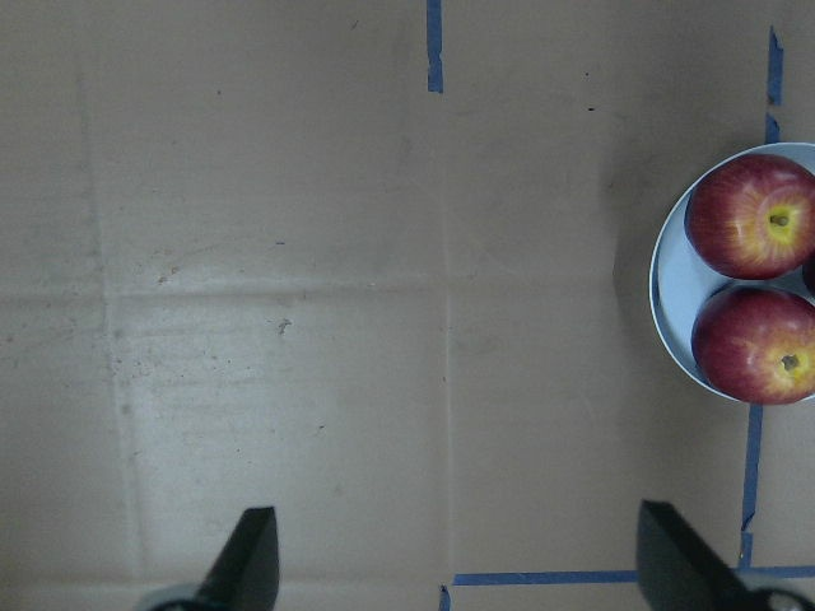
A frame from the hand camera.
Is the apple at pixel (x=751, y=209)'s pixel x-coordinate less than half the image width?
=> No.
Hooking the apple and towing it leftward across the picture would take it which way, toward the centre or away from the centre?
=> Toward the centre.
